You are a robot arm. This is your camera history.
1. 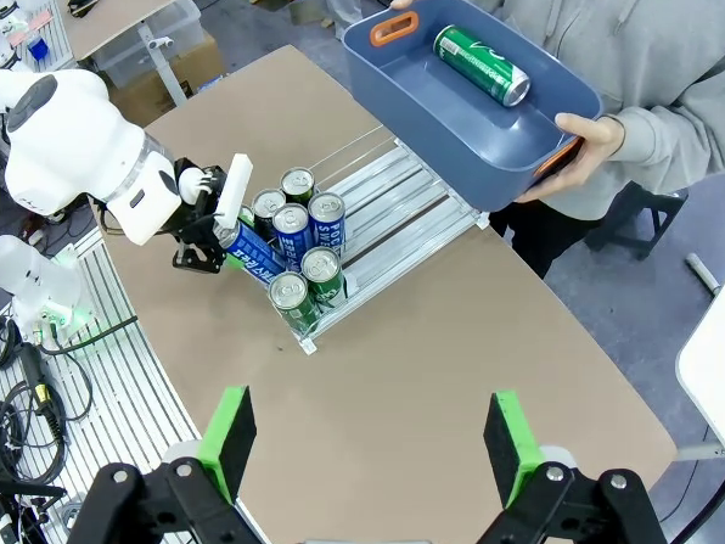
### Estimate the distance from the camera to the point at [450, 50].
51.5 centimetres

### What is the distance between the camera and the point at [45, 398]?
75.1 centimetres

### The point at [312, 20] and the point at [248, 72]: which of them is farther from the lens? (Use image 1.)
The point at [312, 20]

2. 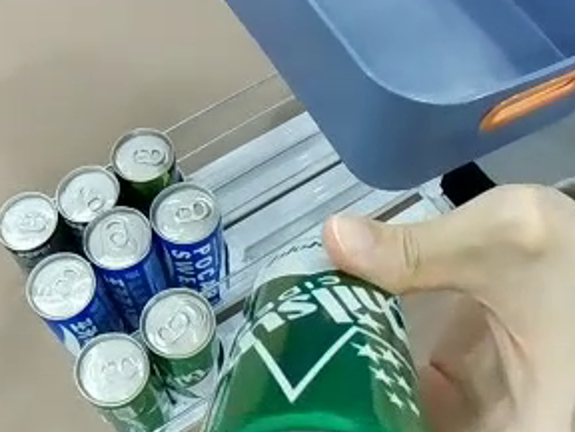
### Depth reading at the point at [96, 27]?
80.2 centimetres

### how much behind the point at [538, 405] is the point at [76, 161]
47.4 centimetres

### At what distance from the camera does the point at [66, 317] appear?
48.3 centimetres

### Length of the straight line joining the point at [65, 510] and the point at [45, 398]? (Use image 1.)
25.0 centimetres

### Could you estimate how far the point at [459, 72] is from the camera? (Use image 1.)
54.2 centimetres

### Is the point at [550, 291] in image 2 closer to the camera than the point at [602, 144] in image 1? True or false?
True

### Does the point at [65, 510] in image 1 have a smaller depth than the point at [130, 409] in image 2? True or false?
False

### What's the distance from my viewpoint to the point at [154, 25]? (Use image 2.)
80.2 centimetres

